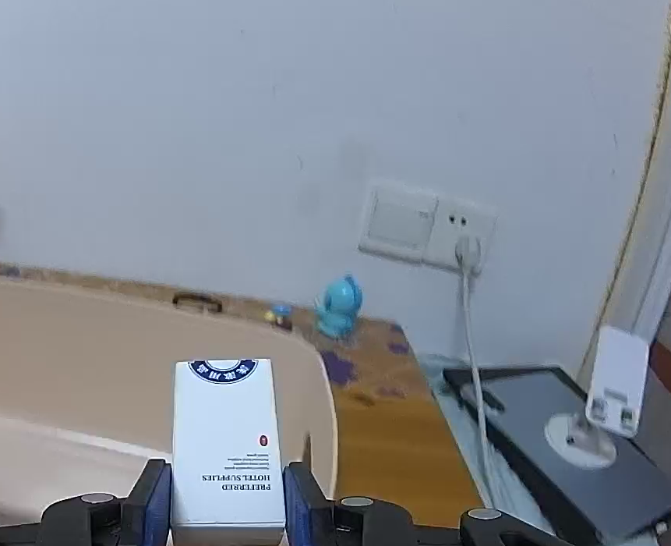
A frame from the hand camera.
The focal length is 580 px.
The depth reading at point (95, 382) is 39.3 centimetres.
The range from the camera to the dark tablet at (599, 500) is 56.6 centimetres.
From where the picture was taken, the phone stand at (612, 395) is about 59.8 centimetres away.
